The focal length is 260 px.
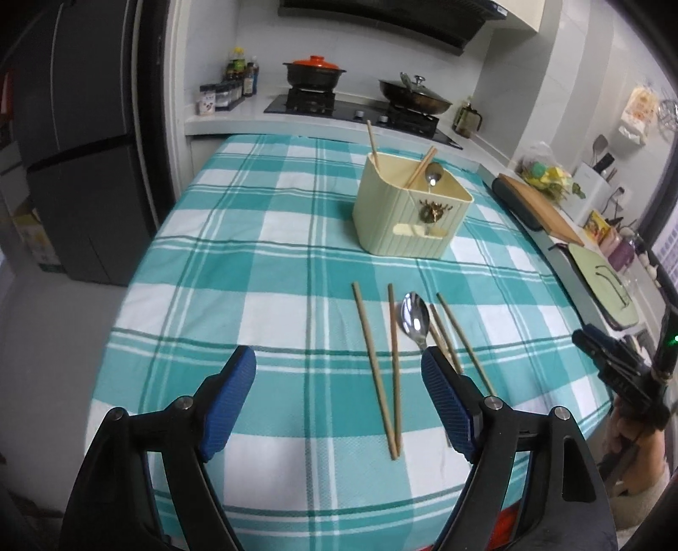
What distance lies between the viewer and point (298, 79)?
29.56 inches

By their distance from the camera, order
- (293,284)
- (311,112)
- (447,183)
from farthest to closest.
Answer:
(311,112), (447,183), (293,284)

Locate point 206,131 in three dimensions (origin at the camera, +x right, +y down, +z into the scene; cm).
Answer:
(-40.3, -46.3, 64.0)

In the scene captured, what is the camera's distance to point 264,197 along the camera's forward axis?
46.3 cm

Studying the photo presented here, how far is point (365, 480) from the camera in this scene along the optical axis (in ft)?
0.63

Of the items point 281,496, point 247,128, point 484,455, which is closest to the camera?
point 484,455

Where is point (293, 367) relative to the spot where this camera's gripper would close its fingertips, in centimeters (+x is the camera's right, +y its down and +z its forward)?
(-4.6, 5.6, 13.4)

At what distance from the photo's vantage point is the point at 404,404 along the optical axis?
25.5 cm

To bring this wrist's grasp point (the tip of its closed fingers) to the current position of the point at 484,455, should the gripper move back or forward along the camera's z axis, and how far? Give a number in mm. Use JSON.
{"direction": "back", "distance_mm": 80}

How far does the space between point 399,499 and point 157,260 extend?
42.4 centimetres

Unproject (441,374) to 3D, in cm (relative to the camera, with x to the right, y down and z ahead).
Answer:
(4.1, 3.6, 9.2)

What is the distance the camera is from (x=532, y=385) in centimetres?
28.7

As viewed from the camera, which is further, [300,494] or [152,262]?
[152,262]

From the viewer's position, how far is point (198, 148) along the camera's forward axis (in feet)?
2.25

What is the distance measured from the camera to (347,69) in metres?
0.96

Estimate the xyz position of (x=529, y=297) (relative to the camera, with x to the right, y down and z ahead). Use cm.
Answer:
(38.4, 3.3, 41.8)

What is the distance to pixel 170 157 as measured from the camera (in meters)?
0.62

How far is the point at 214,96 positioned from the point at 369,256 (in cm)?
73.5

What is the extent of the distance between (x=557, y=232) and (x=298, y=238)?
65.1cm

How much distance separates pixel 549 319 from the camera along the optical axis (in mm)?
386

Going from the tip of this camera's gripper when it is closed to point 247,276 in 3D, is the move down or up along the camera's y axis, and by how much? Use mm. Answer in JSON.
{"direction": "up", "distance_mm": 40}

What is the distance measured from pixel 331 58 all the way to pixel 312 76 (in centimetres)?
36.0

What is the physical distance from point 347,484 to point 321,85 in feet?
3.60

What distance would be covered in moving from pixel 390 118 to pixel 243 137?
2.051 ft

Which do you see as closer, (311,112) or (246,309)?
(246,309)

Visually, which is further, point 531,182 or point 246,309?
point 531,182

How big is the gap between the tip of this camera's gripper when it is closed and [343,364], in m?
0.16
